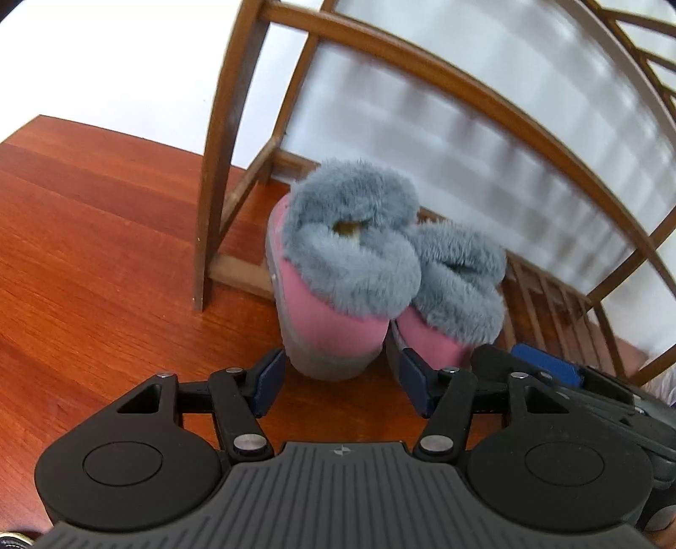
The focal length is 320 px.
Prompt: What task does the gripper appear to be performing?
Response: The gripper appears to be handling a pair of slippers at a wooden rack.

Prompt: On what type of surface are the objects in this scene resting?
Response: A reddish-brown wooden surface.

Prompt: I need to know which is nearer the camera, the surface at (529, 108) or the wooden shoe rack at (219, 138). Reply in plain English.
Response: The wooden shoe rack at (219, 138) sits closer.

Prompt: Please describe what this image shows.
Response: The image shows a black gripper in front of a pair of pink slippers with fluffy grey trim, which are beside a slatted wooden rack on a reddish-brown wooden surface against a white wall.

